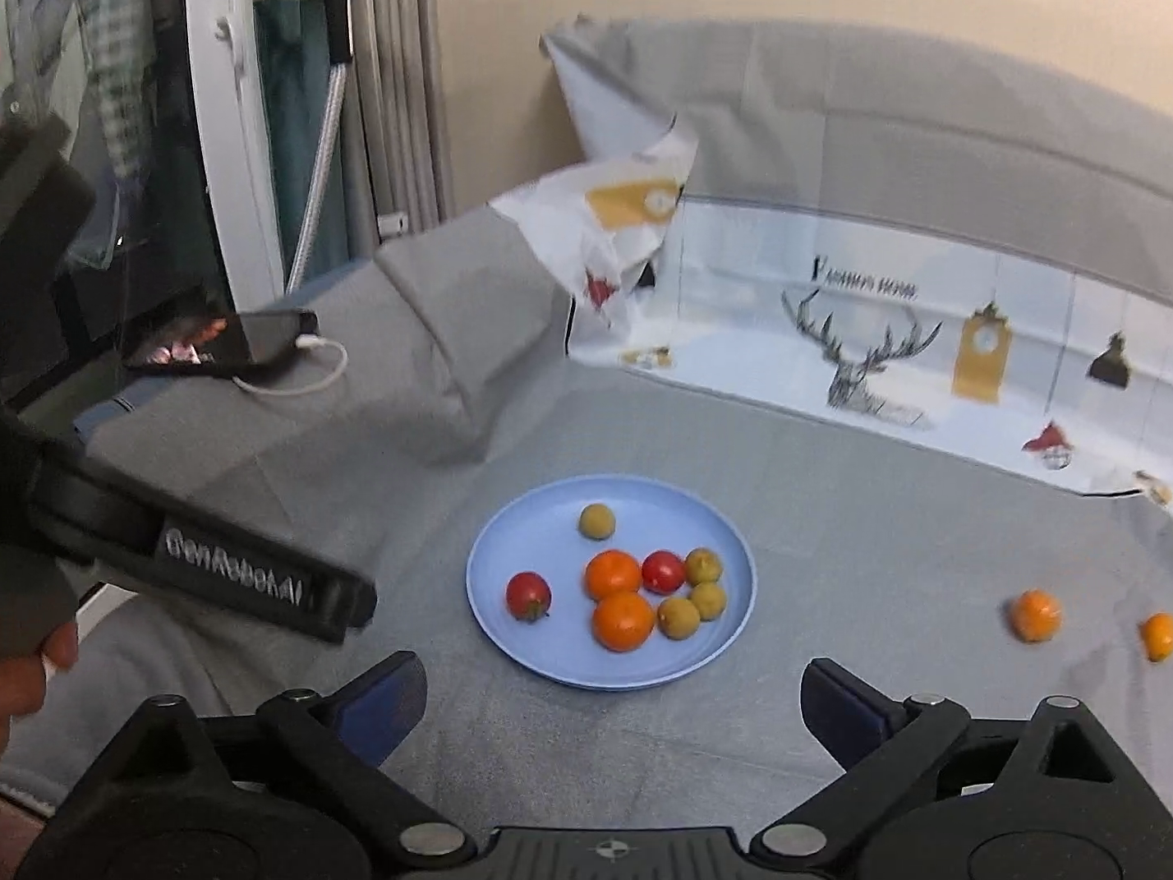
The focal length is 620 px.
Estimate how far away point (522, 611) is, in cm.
38.7
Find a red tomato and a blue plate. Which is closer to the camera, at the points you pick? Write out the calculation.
Red tomato: at (663, 568), depth ≈ 40.5 cm
Blue plate: at (535, 531), depth ≈ 45.3 cm
Depths: 40.5 < 45.3
Answer: red tomato
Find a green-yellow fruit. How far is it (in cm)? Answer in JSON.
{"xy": [709, 597], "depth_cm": 39.3}
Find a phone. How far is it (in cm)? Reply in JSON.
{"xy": [211, 345], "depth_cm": 36.0}
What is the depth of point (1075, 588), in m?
0.405
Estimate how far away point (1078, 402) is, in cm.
54.9
